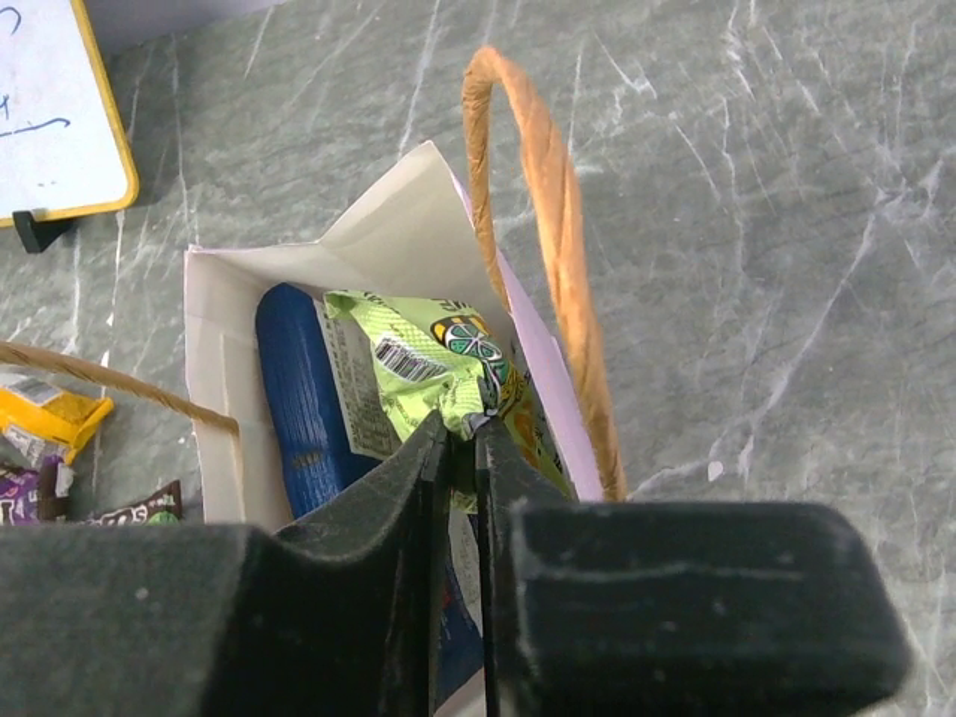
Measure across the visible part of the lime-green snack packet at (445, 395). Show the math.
Physical span ≈ 3.7 cm
Edge pixels: (393, 426), (509, 360)
Span in pixels = √((509 - 393)² + (426 - 360)²) = 133 px
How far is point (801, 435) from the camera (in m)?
0.304
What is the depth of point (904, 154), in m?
0.325
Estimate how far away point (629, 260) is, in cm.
34.7
